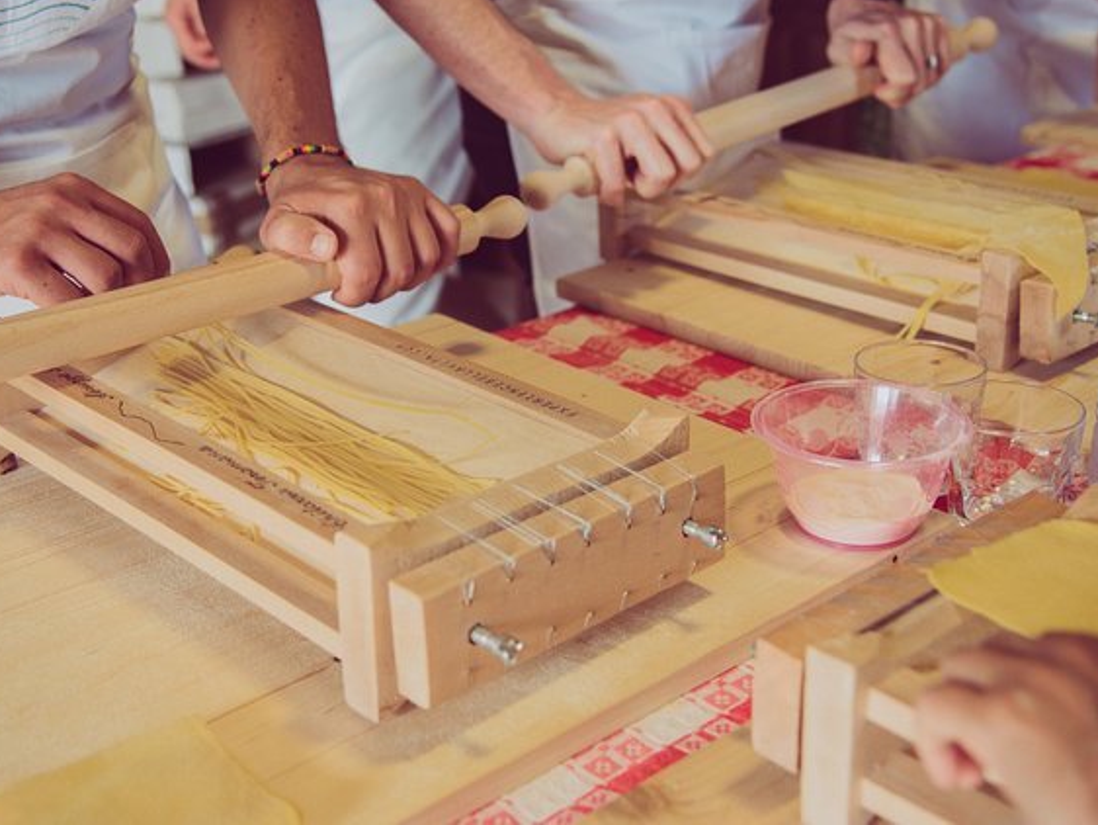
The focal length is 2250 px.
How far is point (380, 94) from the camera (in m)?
2.587
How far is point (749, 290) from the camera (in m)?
1.893
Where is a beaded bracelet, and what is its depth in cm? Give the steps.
Pixel: (294, 155)
Edge pixels: (256, 176), (340, 147)
Apparent span = sqrt((340 - 256)^2 + (176 - 147)^2) = 89 px
Physical span: about 6.9 cm
Distance = focal length * physical span / apparent span = 2250 * 6.9 / 89 = 174.4 cm
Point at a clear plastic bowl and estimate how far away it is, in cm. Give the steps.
Pixel: (860, 456)
Edge pixels: (755, 433), (948, 464)
Apparent span = sqrt((948 - 755)^2 + (464 - 433)^2) = 195 px
Physical span: about 12.9 cm
Distance = focal length * physical span / apparent span = 2250 * 12.9 / 195 = 148.8 cm
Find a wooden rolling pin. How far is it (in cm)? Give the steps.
Pixel: (759, 116)
Edge pixels: (524, 194), (997, 30)
Apparent span = sqrt((997 - 524)^2 + (194 - 30)^2) = 501 px
Physical span: about 44.3 cm
Distance = focal length * physical span / apparent span = 2250 * 44.3 / 501 = 199.0 cm
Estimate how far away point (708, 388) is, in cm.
173.2
